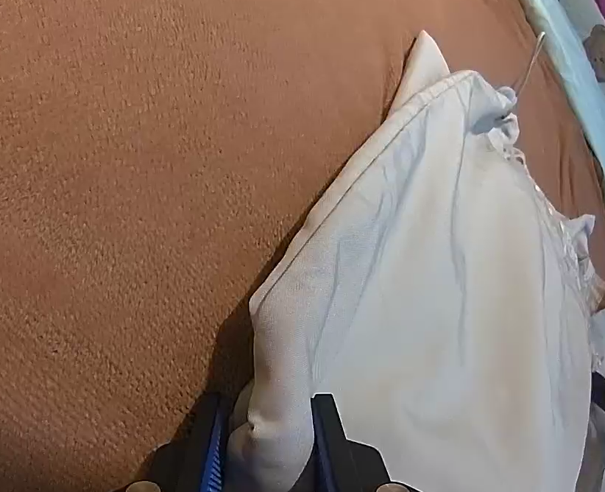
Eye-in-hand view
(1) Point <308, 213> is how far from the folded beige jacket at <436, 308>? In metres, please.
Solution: About 0.066 m.
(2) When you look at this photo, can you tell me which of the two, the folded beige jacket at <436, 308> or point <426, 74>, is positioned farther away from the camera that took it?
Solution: Point <426, 74>.
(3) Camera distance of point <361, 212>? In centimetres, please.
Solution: About 15.1 cm.
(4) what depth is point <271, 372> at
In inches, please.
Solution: About 4.1 in.
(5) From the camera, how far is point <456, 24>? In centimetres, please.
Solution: About 37.4 cm.
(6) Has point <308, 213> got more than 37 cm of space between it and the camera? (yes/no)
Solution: No.
